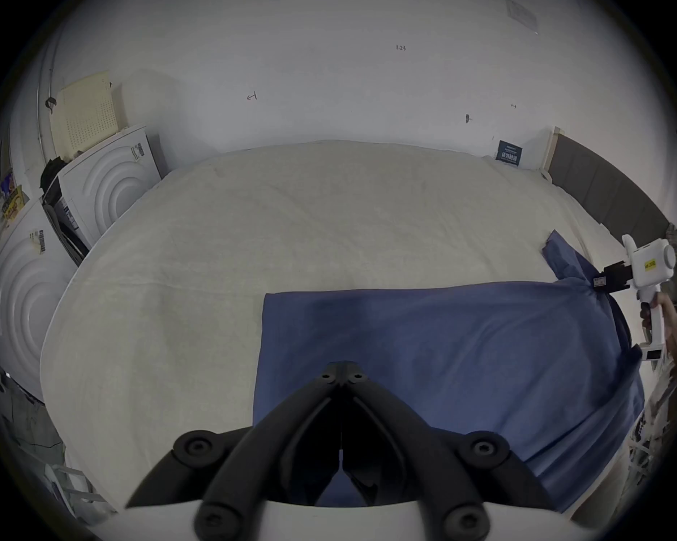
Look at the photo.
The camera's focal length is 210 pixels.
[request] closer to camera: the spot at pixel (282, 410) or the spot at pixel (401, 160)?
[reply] the spot at pixel (282, 410)
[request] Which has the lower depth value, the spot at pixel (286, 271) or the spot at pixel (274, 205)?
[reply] the spot at pixel (286, 271)
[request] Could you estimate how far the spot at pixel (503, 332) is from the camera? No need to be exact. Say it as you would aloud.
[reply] one hundred sixty-nine millimetres
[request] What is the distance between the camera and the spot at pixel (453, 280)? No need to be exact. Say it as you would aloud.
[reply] two hundred twenty-six millimetres
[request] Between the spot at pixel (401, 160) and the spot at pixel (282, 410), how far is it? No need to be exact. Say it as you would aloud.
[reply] six hundred fifty millimetres
